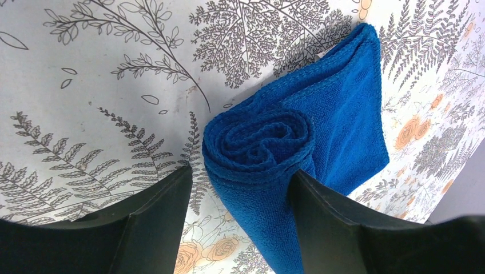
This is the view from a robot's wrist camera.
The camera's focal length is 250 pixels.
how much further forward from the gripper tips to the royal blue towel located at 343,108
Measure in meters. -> 0.06
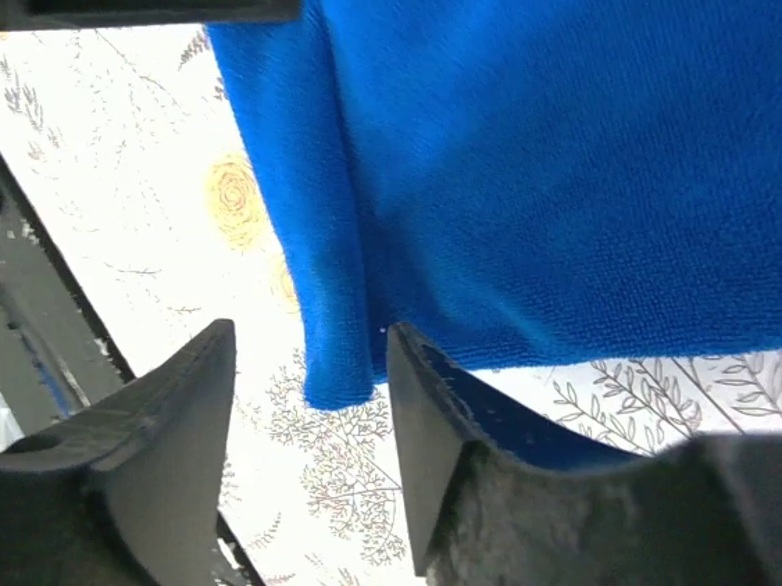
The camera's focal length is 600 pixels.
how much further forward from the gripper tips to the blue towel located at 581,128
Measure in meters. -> 0.03
